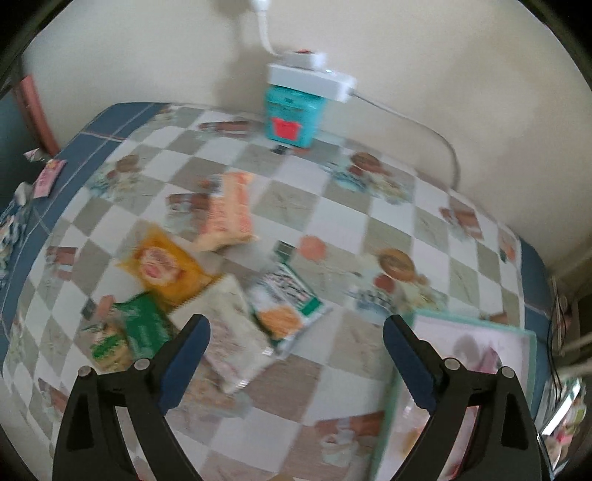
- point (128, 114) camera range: 34.8 centimetres
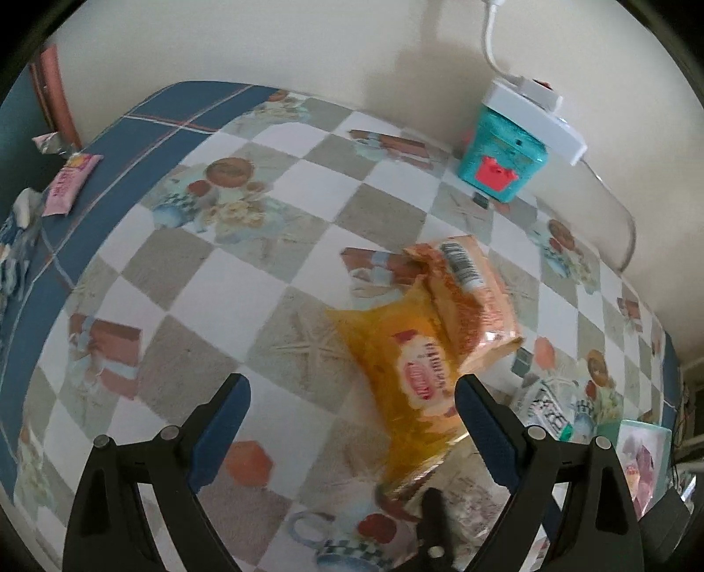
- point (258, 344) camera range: 15.7 centimetres
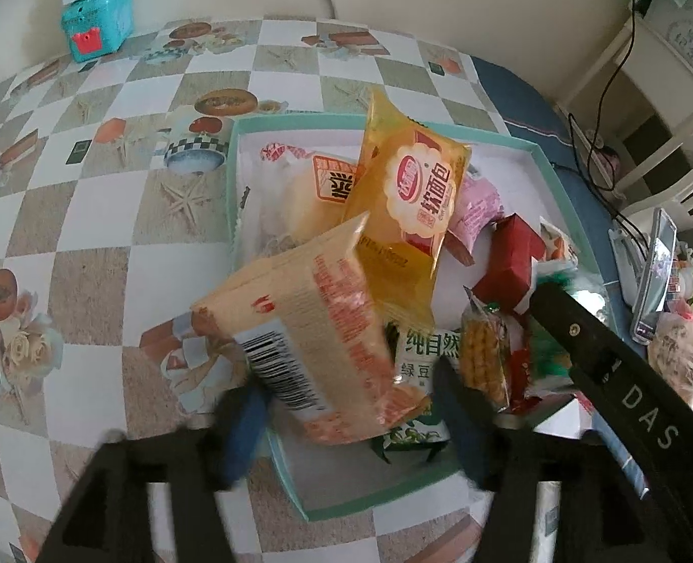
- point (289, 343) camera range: 10.0 centimetres
